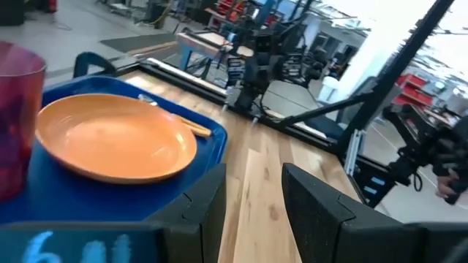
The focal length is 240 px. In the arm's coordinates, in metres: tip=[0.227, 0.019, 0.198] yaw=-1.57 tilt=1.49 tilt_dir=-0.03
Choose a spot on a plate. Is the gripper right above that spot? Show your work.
Plate: pixel (109, 139)
Spot straight below the gripper: below the image
Gap right in the image: about -0.174 m
Gap up in the image: about 0.277 m
Image right, in the arm's axes = (cos(yaw), sin(yaw)) = (cos(-1.57), sin(-1.57)) = (0.001, -1.000)
Image up, in the arm's axes = (-sin(yaw), cos(yaw)) = (1.000, 0.001)
Move = gap right * image right + gap up * image up = -0.174 * (0.001, -1.000) + 0.277 * (1.000, 0.001) = (0.277, 0.174) m
Target = tip + move = (0.227, 0.019) + (0.277, 0.174) = (0.504, 0.193) m
Length of the move = sqrt(0.277^2 + 0.174^2) = 0.327 m
Lined up (within 0.02 m)? 0.327 >= 0.02, so no
